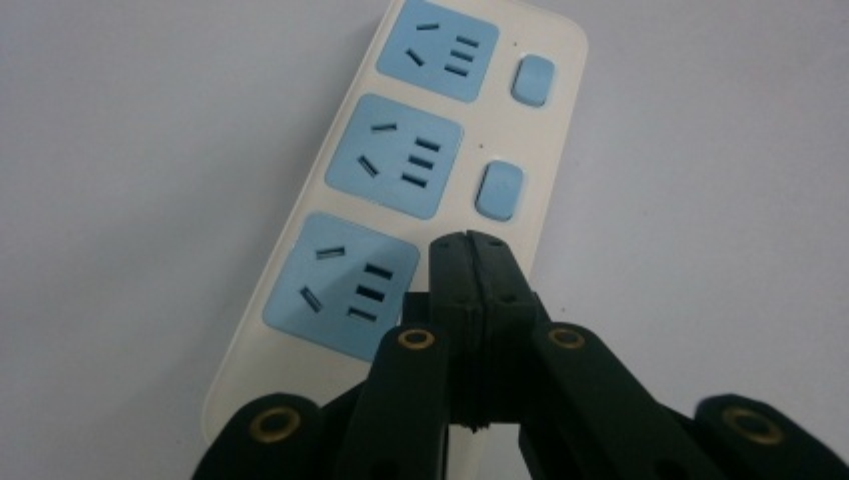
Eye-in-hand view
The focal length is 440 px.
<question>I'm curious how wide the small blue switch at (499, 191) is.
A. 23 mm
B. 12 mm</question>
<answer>B. 12 mm</answer>
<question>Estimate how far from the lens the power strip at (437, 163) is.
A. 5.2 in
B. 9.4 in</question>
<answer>A. 5.2 in</answer>
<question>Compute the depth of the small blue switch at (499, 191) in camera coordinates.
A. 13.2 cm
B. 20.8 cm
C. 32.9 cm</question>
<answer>A. 13.2 cm</answer>
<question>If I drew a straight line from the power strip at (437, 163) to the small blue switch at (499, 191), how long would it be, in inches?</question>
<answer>0.8 in</answer>
